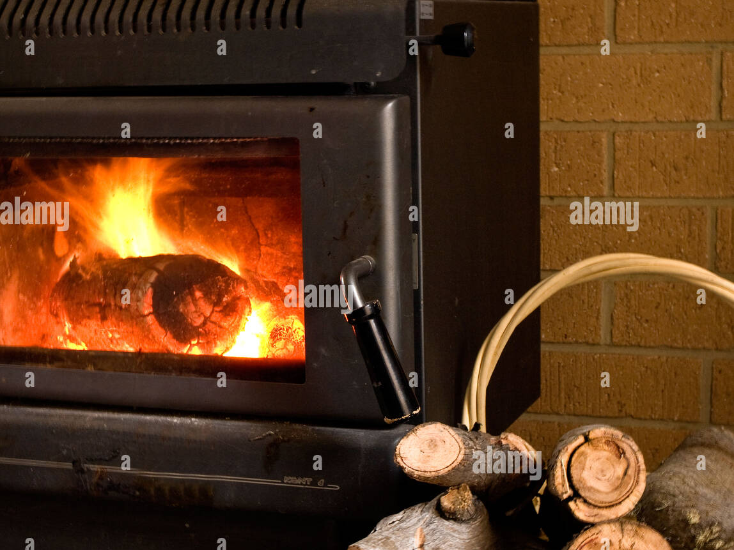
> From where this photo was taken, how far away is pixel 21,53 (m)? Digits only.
1.64
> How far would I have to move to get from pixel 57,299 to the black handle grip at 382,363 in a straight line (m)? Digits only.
0.39
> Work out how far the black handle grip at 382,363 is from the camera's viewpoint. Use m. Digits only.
1.48
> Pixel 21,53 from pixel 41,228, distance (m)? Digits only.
0.18
